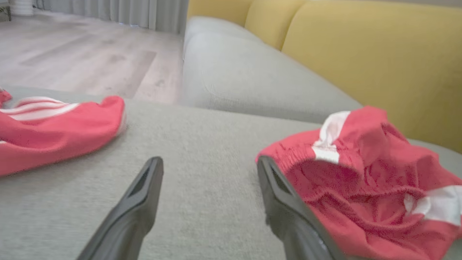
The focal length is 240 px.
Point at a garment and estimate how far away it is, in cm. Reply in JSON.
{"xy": [393, 206], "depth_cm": 22.7}
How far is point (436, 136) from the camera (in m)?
0.656
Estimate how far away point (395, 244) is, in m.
0.192
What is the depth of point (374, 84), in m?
0.787
